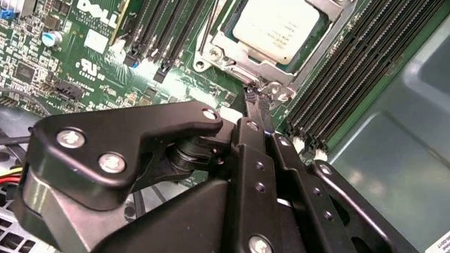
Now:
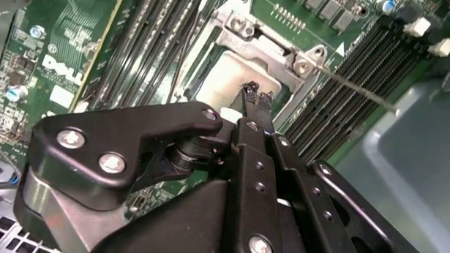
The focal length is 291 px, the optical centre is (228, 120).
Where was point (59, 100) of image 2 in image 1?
[94, 45]
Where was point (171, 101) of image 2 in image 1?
[207, 39]
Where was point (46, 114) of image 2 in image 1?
[80, 62]
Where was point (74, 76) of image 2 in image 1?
[108, 18]
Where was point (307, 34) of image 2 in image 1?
out of view
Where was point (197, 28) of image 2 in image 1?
out of view
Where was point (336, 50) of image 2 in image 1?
out of view
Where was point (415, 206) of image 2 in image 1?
out of view
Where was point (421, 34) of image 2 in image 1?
out of view
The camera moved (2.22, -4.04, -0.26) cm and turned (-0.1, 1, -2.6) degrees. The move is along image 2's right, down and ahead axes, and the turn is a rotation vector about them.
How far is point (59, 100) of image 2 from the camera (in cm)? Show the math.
Match in image 1: (94, 45)
Lens distortion: small
Corrected for the turn = (94, 45) rotated by (0.1, -1, 2.6) degrees = (91, 38)
Disparity in y = 38 − 100 = -62 px
Pixels from centre = 38 − 120 = -82 px
Depth = (focal length × move down − pixels from centre × move ahead) ÷ disparity = (291 × (-4.04) − (-82) × (-0.26)) ÷ (-62) = (-1175.64 − 21.32) ÷ (-62) = -1196.96 ÷ (-62) = 19.3 cm
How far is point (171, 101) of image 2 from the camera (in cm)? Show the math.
Match in image 1: (207, 39)
Lens distortion: small
Corrected for the turn = (207, 39) rotated by (0.1, -1, 2.6) degrees = (206, 37)
Disparity in y = 37 − 101 = -64 px
Pixels from centre = 37 − 120 = -83 px
Depth = (focal length × move down − pixels from centre × move ahead) ÷ disparity = (291 × (-4.04) − (-83) × (-0.26)) ÷ (-64) = (-1175.64 − 21.58) ÷ (-64) = -1197.22 ÷ (-64) = 18.7 cm
